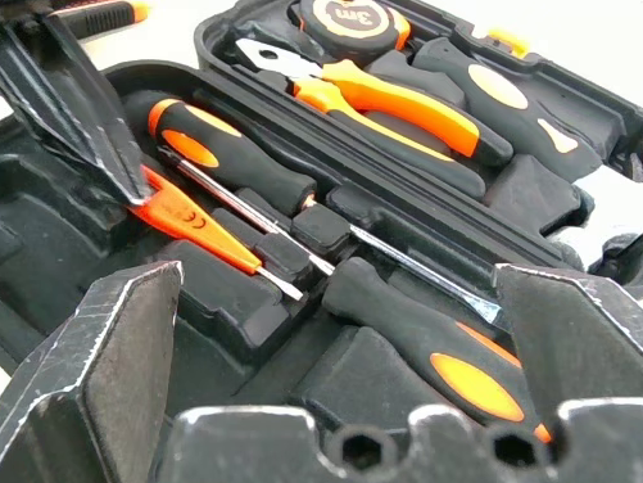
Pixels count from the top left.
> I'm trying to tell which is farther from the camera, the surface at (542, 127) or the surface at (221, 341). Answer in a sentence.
That would be the surface at (542, 127).
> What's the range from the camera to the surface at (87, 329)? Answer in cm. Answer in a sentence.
It's 6.8 cm away.
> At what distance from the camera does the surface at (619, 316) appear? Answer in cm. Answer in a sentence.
The depth is 7.0 cm.
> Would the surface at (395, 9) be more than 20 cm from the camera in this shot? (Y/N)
Y
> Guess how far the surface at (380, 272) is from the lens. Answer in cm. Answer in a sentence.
It's roughly 20.1 cm from the lens.
